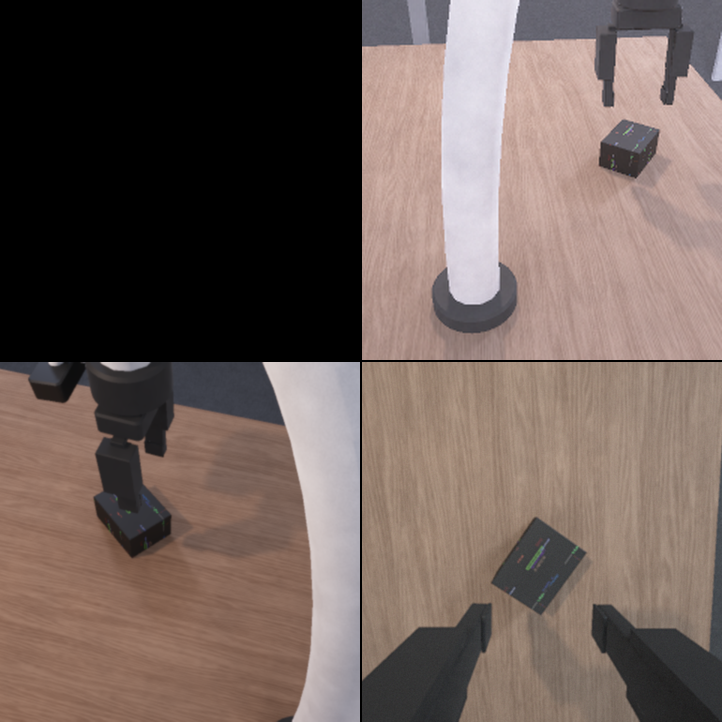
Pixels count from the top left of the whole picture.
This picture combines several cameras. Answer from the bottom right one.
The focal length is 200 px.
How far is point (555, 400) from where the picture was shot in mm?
217

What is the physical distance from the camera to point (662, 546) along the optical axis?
0.249 meters

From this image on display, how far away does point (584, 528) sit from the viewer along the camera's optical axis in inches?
9.34

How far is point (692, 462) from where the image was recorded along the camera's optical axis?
0.239m

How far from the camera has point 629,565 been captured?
248mm

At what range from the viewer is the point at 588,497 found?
23.3 cm

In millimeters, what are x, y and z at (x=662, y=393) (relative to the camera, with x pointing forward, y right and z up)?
(227, 132, 164)

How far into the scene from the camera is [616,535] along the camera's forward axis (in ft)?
0.794

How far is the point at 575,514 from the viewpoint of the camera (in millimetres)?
234

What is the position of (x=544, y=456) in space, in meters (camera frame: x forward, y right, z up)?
(0.223, 0.002, 0.096)

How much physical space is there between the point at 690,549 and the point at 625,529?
0.086 m

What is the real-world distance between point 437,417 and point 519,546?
6.46 inches
